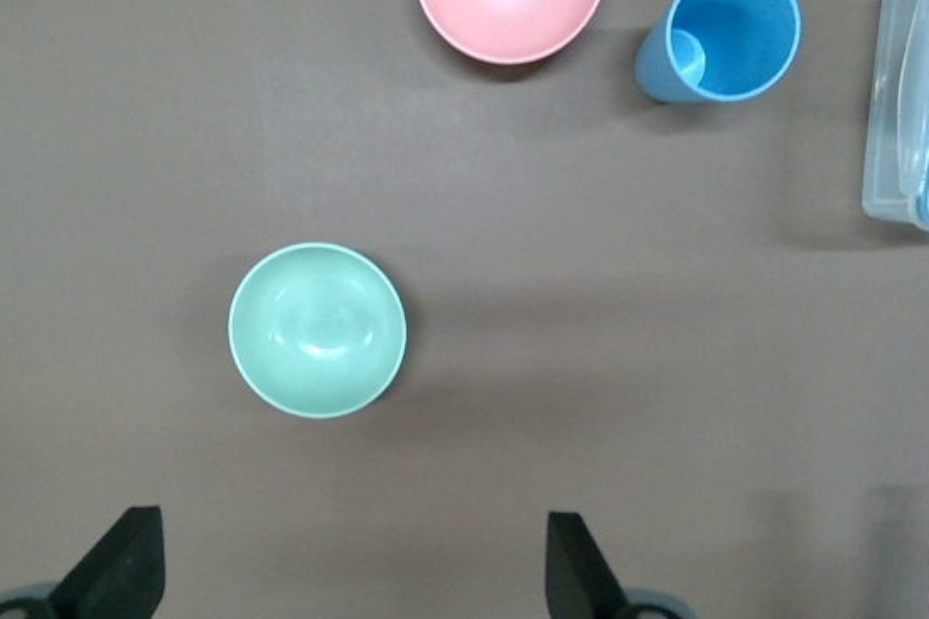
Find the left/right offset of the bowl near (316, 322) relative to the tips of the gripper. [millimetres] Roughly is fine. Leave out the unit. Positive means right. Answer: -58
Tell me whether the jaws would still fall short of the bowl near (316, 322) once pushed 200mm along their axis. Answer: Yes
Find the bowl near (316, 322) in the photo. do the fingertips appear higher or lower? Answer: Lower
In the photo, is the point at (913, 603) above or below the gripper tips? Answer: Below
